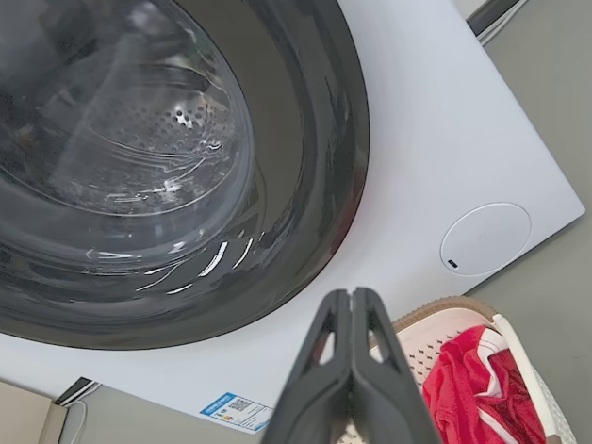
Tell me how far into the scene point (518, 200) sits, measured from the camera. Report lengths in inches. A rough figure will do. 20 in
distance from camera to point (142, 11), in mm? 401 mm
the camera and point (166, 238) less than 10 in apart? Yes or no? No
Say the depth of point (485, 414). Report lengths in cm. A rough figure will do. 39 cm
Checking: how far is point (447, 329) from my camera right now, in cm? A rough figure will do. 44 cm
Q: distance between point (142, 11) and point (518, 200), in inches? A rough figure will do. 16 in
